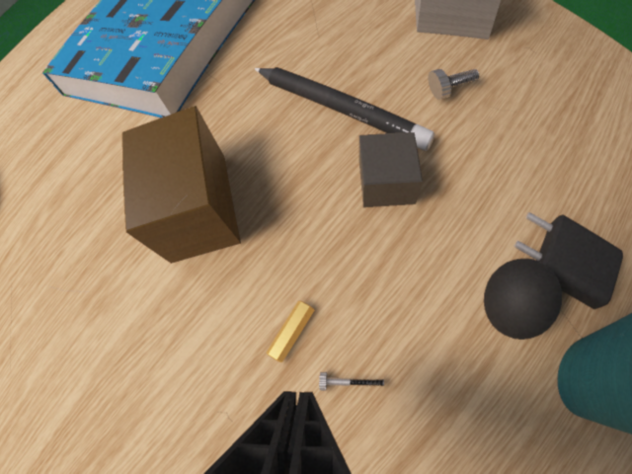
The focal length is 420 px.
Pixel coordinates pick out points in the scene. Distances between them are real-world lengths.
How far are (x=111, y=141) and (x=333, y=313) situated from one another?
19.4 cm

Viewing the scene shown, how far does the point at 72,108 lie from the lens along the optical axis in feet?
0.92

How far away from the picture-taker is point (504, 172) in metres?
0.23

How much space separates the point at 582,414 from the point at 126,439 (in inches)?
9.47

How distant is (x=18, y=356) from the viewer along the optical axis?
21.7cm

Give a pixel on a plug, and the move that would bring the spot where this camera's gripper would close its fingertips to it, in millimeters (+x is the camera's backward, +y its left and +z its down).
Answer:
(578, 260), offset (-64, -142, -43)

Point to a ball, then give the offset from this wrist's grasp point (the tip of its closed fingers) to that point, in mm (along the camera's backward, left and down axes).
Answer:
(522,298), offset (-43, -97, -27)

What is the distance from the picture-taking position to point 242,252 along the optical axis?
0.743ft

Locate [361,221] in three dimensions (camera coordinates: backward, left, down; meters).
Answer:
(-0.226, -0.025, -0.008)

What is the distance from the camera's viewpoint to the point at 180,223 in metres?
0.19

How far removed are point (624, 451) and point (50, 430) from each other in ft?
1.11

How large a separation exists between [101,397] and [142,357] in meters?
0.04

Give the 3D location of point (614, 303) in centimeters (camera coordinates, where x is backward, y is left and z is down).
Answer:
(-19.4, -17.2, 3.9)

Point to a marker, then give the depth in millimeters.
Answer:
[347,105], 239 millimeters

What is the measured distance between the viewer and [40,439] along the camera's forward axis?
0.650ft

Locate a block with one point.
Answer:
(177, 188)

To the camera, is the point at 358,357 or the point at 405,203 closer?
the point at 358,357

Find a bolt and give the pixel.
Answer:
(346,381)

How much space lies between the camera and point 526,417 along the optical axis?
0.18 meters

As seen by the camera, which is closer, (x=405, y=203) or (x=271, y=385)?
(x=271, y=385)

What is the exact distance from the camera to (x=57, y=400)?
206 mm
